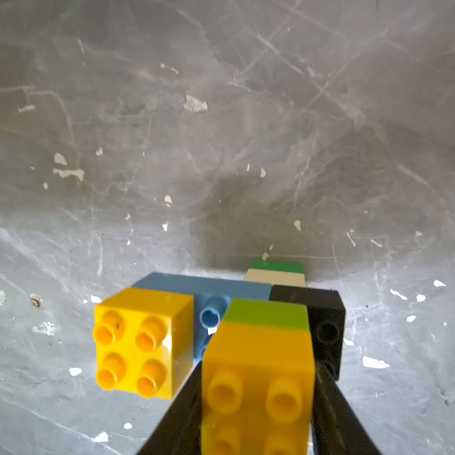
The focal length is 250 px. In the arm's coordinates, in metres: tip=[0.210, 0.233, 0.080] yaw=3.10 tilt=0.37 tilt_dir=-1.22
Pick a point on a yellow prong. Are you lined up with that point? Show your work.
Yellow prong: at (225, 392)
Where the gripper would land: (258, 373)
Error right in the image ~ -0.006 m
Error up in the image ~ 0.011 m, ignoring height (the point only appears below the landing spot because of the viewpoint)
Image right, in the arm's axes = (cos(yaw), sin(yaw)) = (cos(3.10), sin(3.10)) = (-0.999, 0.042)
Image up, in the arm's axes = (-sin(yaw), cos(yaw)) = (-0.042, -0.999)
Move = error right * image right + error up * image up = -0.006 * (-0.999, 0.042) + 0.011 * (-0.042, -0.999) = (0.006, -0.011) m
Target = tip + move = (0.210, 0.233) + (0.006, -0.011) = (0.216, 0.222) m
Distance to move = sqrt(0.006**2 + (-0.011)**2) = 0.013 m
Lined up (within 0.02 m)? 0.013 < 0.02, so yes
